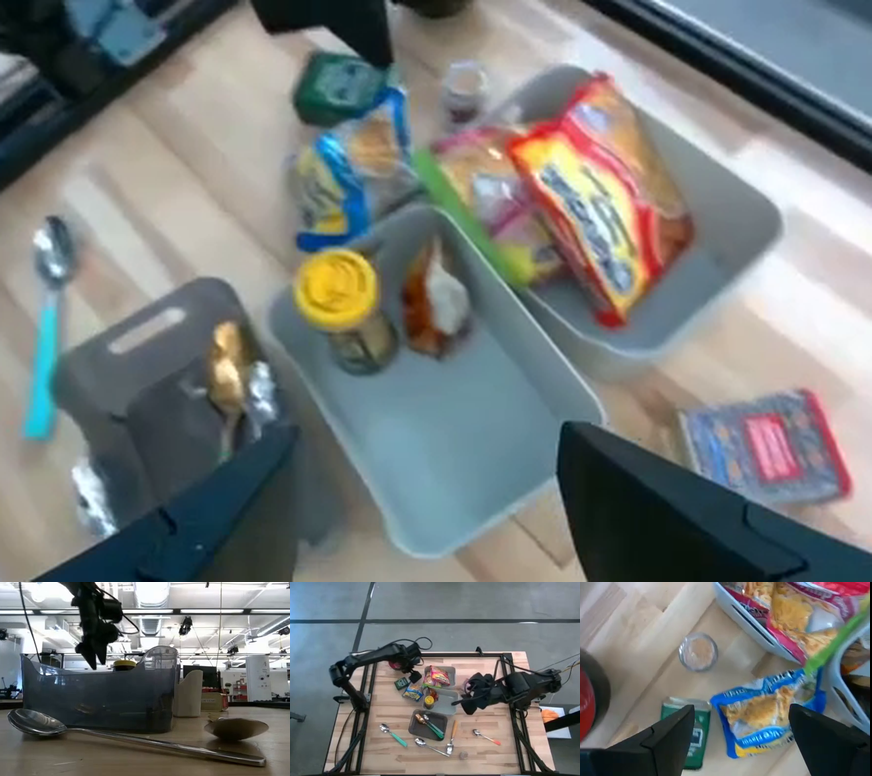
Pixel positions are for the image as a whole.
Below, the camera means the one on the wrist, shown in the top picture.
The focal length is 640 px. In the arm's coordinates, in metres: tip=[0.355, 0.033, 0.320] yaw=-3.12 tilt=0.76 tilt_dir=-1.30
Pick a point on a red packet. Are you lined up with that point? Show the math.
Red packet: at (764, 451)
Going straight down, the gripper lands at: (517, 558)
Offset right in the picture ≈ 0.144 m
Offset up in the picture ≈ 0.055 m
Picture right, in the arm's axes = (cos(yaw), sin(yaw)) = (cos(-3.12), sin(-3.12)) = (-1.000, -0.022)
Picture up, in the arm's axes = (-sin(yaw), cos(yaw)) = (0.022, -1.000)
Move = offset right * picture right + offset up * picture up = 0.144 * (-1.000, -0.022) + 0.055 * (0.022, -1.000) = (-0.143, -0.058) m
New position = tip + move = (0.355, 0.033) + (-0.143, -0.058) = (0.212, -0.025) m
Length of the move = sqrt((-0.143)^2 + (-0.058)^2) = 0.154 m
Lined up (within 0.02 m)? 0.154 >= 0.02, so no
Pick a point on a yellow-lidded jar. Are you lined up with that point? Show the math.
Yellow-lidded jar: at (344, 305)
Going straight down, the gripper lands at: (517, 558)
Offset right in the picture ≈ -0.084 m
Offset up in the picture ≈ 0.133 m
Picture right, in the arm's axes = (cos(yaw), sin(yaw)) = (cos(-3.12), sin(-3.12)) = (-1.000, -0.022)
Picture up, in the arm's axes = (-sin(yaw), cos(yaw)) = (0.022, -1.000)
Move = offset right * picture right + offset up * picture up = -0.084 * (-1.000, -0.022) + 0.133 * (0.022, -1.000) = (0.087, -0.131) m
New position = tip + move = (0.355, 0.033) + (0.087, -0.131) = (0.442, -0.098) m
Length of the move = sqrt(0.087^2 + (-0.131)^2) = 0.157 m
Lined up (within 0.02 m)? 0.157 >= 0.02, so no
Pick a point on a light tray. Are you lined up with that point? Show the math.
Light tray: at (515, 425)
Going straight down, the gripper lands at: (517, 558)
Offset right in the picture ≈ 0.004 m
Offset up in the picture ≈ 0.086 m
Picture right, in the arm's axes = (cos(yaw), sin(yaw)) = (cos(-3.12), sin(-3.12)) = (-1.000, -0.022)
Picture up, in the arm's axes = (-sin(yaw), cos(yaw)) = (0.022, -1.000)
Move = offset right * picture right + offset up * picture up = 0.004 * (-1.000, -0.022) + 0.086 * (0.022, -1.000) = (-0.002, -0.086) m
New position = tip + move = (0.355, 0.033) + (-0.002, -0.086) = (0.353, -0.053) m
Length of the move = sqrt((-0.002)^2 + (-0.086)^2) = 0.086 m
Lined up (within 0.02 m)? 0.086 >= 0.02, so no
